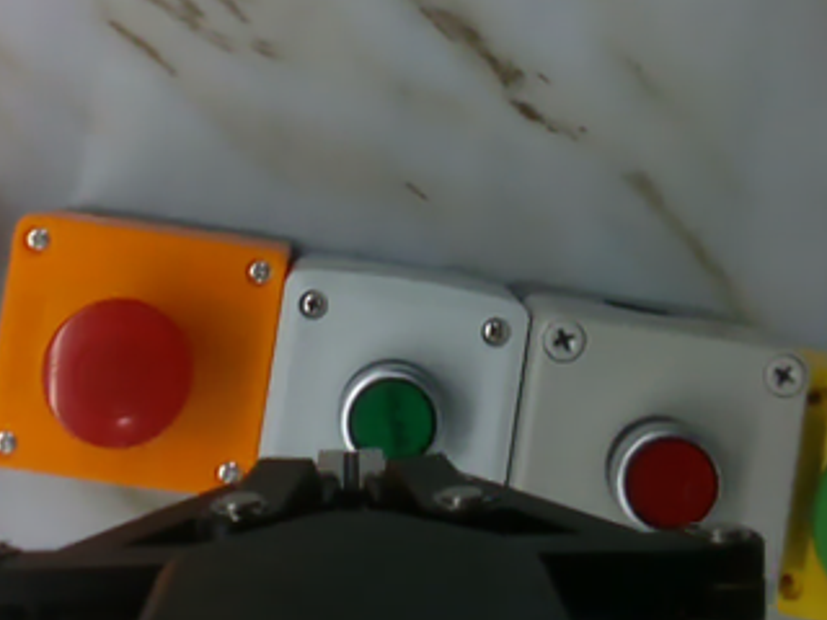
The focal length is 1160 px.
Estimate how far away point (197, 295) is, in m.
0.332
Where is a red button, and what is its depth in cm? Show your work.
Pixel: (120, 352)
Edges: (65, 426), (171, 320)
Size in pixels = sqrt((171 - 65)**2 + (426 - 320)**2) = 150 px
True size ~ 3.9 cm
Depth = focal length * true size / size in pixels = 1160 * 3.9 / 150 = 30.2 cm
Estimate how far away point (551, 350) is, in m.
0.317
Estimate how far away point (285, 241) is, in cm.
36.2
